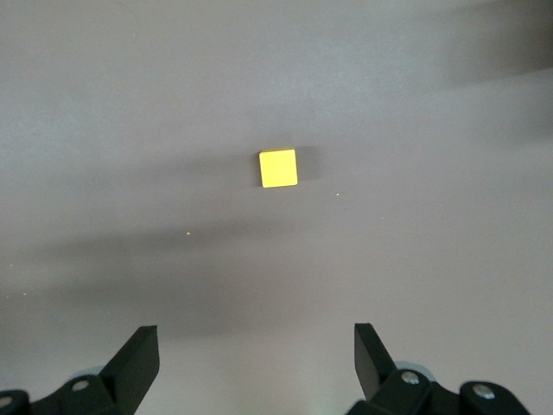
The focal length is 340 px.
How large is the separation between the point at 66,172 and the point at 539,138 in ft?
2.374

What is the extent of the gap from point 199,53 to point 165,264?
13.23 inches

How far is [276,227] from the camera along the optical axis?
0.539m

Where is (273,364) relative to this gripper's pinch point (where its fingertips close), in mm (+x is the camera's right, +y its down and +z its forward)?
(2, 224, 443)

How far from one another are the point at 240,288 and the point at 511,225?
45.1 cm

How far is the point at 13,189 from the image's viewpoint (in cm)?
52.9

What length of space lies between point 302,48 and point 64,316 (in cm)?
59.9

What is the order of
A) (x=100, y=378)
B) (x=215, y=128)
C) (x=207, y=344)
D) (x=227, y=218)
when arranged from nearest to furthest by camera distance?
(x=100, y=378) → (x=215, y=128) → (x=227, y=218) → (x=207, y=344)

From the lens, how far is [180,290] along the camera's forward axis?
57.1 cm

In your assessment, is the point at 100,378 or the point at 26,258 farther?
the point at 26,258

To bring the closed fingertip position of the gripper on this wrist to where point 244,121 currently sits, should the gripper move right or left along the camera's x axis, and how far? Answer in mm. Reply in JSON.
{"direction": "left", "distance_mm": 40}

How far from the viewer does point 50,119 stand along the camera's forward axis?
0.500m

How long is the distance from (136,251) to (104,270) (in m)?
0.069

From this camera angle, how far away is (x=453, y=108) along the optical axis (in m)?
0.486

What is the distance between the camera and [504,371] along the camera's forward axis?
601mm

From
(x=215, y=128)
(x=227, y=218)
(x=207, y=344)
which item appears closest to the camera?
(x=215, y=128)

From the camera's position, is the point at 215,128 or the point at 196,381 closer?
the point at 215,128

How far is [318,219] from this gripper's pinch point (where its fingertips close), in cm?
38.0

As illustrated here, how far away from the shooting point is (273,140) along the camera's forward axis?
19.81 inches

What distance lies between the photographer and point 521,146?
0.497m

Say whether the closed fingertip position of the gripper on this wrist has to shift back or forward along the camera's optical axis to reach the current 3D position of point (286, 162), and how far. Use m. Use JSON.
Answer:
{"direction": "forward", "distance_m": 0.299}

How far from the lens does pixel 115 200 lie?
53.2 centimetres

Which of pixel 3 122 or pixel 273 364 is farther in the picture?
pixel 273 364

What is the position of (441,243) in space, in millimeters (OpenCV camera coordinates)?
(264, 56, 540)

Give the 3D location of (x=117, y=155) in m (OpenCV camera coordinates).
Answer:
(-0.249, -0.083, 0.513)

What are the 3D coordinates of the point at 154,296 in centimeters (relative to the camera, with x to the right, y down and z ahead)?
(-21.5, 15.2, 57.5)

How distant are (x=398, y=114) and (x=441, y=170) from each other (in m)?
0.111
